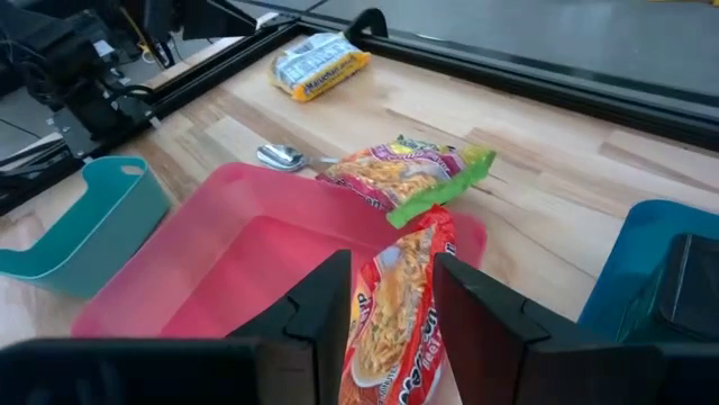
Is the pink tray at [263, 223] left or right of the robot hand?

Left.

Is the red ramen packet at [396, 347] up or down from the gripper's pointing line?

Down.

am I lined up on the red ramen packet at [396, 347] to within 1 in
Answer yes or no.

No.

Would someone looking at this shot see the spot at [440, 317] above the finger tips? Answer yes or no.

No.

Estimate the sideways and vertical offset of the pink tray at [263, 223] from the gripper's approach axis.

Left by 112 mm, down by 97 mm.

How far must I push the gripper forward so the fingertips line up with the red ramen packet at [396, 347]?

45 mm.

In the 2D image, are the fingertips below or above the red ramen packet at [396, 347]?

Above.

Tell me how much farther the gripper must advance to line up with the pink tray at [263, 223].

255 mm.

